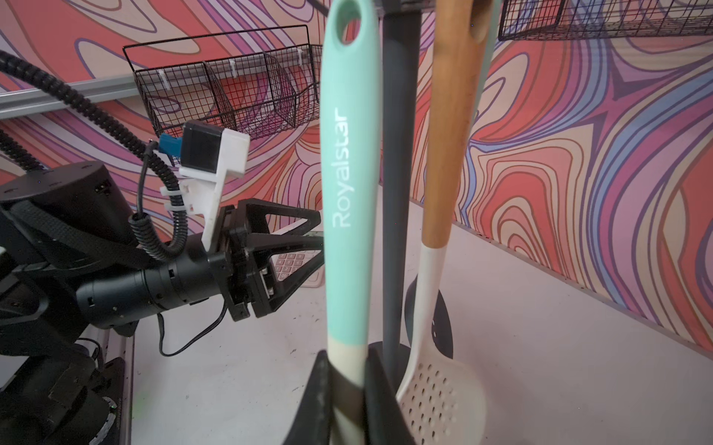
Prompt: the depth at the surface at (142, 239)?
Response: Roughly 182 millimetres.

Prompt: How far apart are the surface at (101, 370) and the surface at (74, 371) in real space, point to point?
Response: Roughly 135 millimetres.

Prompt: Depth to the surface at (101, 370), please.
Response: Roughly 406 millimetres.

Prompt: distance from camera to the surface at (116, 37)?
Response: Roughly 423 millimetres.

Prompt: which is nearer, the surface at (88, 269) or the surface at (74, 371)
Response: The surface at (88, 269).

Prompt: What's the z-distance of the surface at (373, 188) from the camera?
Response: Roughly 67 millimetres.

Prompt: The surface at (158, 50) — depth?
Response: Roughly 457 millimetres.

